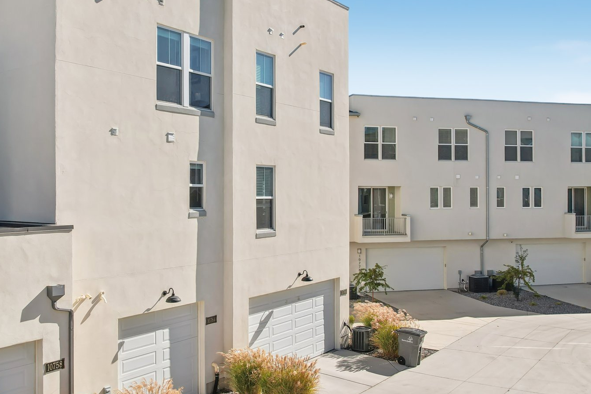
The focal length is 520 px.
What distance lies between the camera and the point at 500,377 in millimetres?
13154

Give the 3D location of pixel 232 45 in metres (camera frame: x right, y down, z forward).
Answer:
(-1.44, -3.46, 11.60)

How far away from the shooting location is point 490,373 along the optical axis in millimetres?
13395

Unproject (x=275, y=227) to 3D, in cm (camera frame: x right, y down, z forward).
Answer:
(-51, 74, 1295)

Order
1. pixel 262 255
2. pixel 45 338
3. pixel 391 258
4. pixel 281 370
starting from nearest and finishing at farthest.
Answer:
pixel 45 338, pixel 281 370, pixel 262 255, pixel 391 258

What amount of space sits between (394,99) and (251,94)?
45.1ft

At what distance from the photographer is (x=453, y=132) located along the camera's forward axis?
1005 inches

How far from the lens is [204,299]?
36.9ft

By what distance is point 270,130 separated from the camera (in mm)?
12738

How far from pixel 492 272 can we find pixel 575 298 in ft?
11.7

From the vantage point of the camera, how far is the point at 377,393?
11.9 m

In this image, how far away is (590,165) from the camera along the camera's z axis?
90.8 ft

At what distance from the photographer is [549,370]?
45.1ft

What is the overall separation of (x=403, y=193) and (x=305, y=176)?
11791 millimetres

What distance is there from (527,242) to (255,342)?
19.4m

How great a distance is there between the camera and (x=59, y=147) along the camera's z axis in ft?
27.5

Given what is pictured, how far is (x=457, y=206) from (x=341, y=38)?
1309 centimetres

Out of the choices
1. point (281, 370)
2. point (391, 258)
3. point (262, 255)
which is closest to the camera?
point (281, 370)

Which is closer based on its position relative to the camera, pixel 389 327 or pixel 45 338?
pixel 45 338

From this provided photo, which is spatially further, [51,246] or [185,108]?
[185,108]

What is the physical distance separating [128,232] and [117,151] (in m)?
1.54

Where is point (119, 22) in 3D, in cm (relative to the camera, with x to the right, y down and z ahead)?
(-330, -328, 936)
